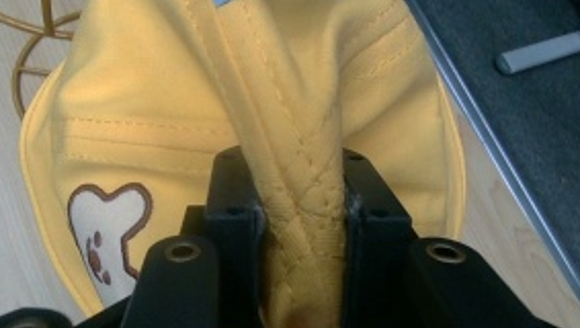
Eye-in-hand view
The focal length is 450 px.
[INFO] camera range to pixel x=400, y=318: 81 mm
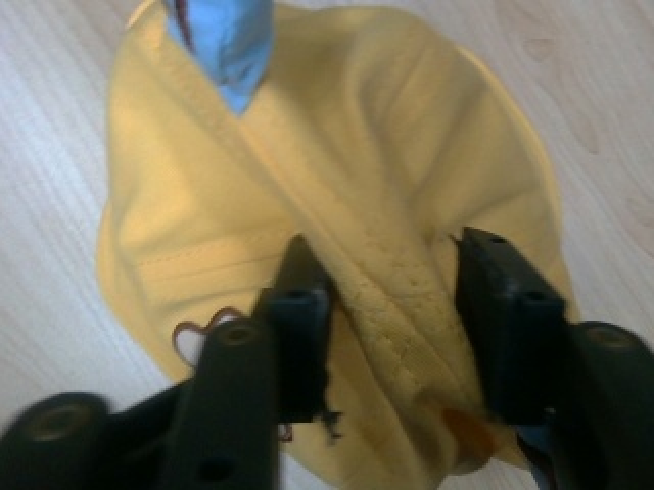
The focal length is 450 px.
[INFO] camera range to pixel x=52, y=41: 190 mm
